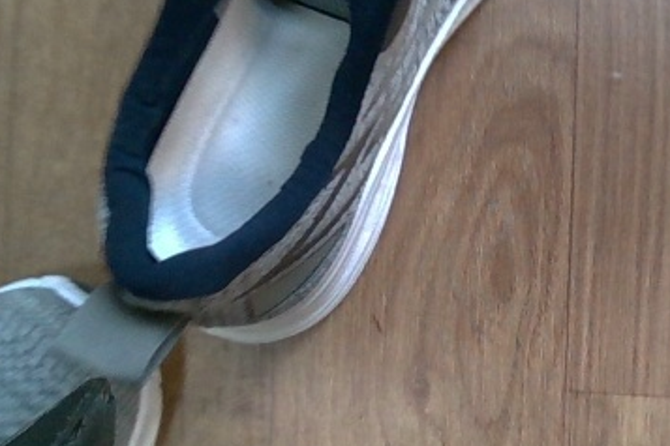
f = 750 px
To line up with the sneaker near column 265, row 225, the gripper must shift left.
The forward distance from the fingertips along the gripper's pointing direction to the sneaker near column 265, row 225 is 6.9 centimeters.
